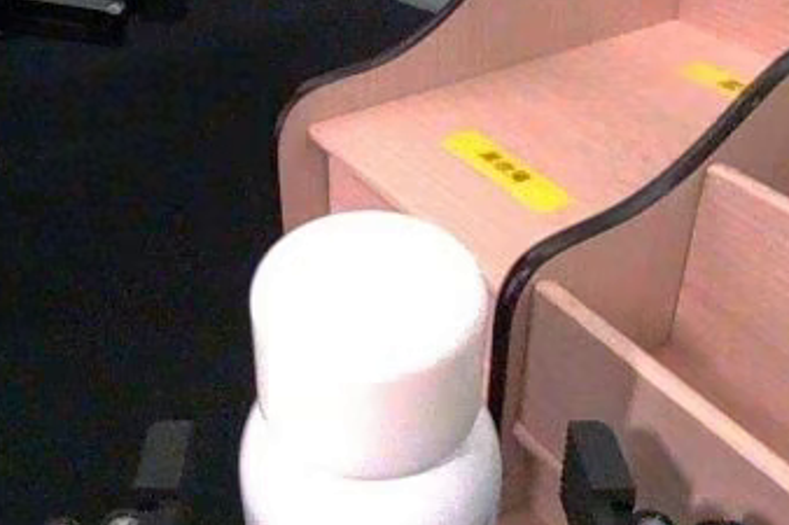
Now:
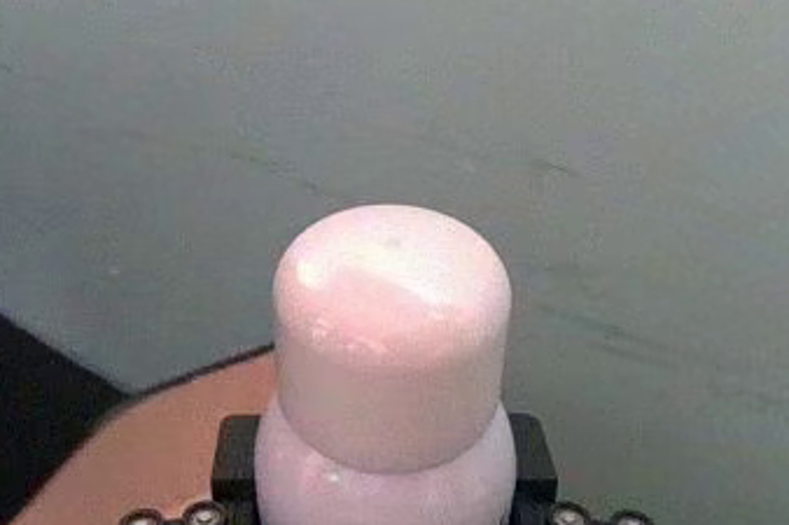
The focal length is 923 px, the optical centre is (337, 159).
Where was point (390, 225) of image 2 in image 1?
moved
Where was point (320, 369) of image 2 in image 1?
moved
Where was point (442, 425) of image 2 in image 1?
moved
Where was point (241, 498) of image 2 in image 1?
on the gripper
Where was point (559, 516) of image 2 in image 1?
on the gripper
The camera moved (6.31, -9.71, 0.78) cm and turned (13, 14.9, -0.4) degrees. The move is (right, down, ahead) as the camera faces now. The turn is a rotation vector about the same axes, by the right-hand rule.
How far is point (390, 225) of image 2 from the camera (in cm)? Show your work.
Match in image 1: it moved, so can't triangulate
Depth by eye ≈ 13.2 cm
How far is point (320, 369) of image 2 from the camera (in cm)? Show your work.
Match in image 1: it moved, so can't triangulate
Depth by eye ≈ 12.3 cm
